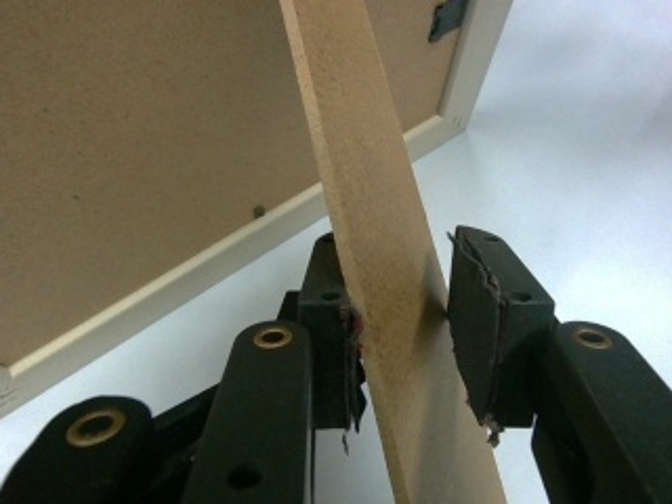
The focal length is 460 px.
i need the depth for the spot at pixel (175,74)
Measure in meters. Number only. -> 0.127
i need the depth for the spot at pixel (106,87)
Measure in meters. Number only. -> 0.119
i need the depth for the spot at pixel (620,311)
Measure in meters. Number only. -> 0.185
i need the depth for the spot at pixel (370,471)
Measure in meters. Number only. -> 0.162
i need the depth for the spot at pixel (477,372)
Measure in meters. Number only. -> 0.080
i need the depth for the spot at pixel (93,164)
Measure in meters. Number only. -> 0.133
